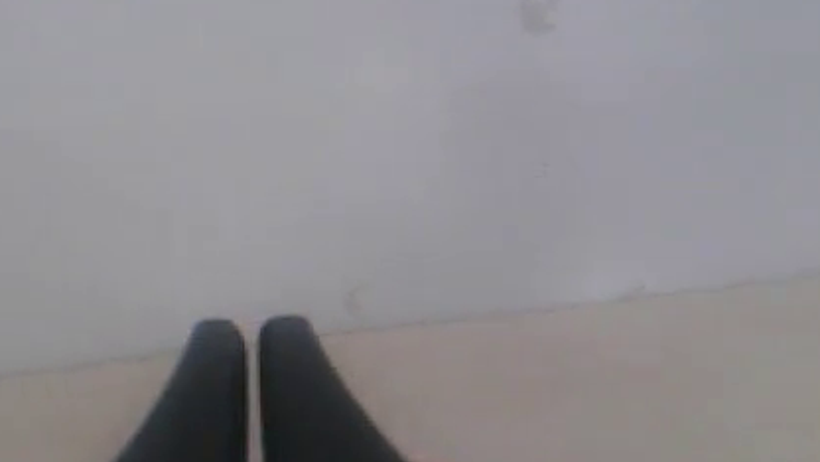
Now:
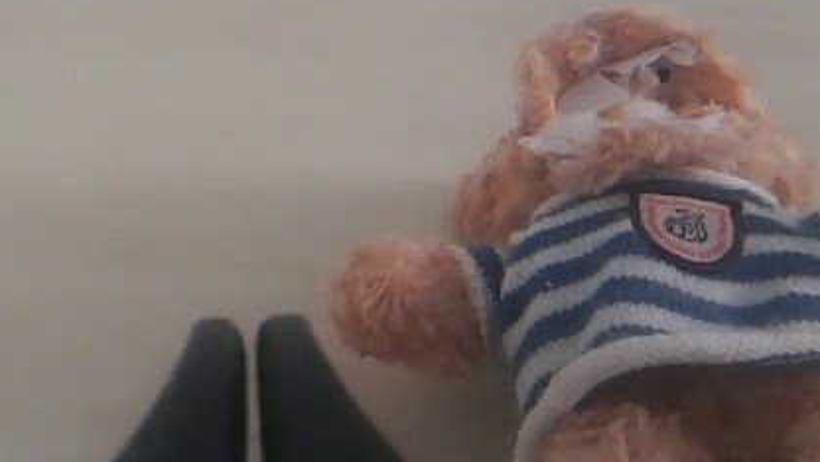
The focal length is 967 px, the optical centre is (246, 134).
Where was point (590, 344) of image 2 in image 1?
out of view
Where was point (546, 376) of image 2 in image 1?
out of view
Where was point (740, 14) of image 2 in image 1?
[488, 350]
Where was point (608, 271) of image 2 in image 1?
out of view
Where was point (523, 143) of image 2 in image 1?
out of view
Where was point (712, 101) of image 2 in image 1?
out of view
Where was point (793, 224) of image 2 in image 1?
out of view
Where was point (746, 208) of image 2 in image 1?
out of view
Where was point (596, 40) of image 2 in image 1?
out of view
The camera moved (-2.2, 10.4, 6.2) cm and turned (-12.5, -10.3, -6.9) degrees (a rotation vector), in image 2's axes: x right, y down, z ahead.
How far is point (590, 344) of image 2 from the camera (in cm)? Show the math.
Match in image 1: out of view, so can't triangulate
Depth ≈ 27.5 cm
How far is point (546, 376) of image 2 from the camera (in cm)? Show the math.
Match in image 1: out of view, so can't triangulate
Depth ≈ 28.2 cm
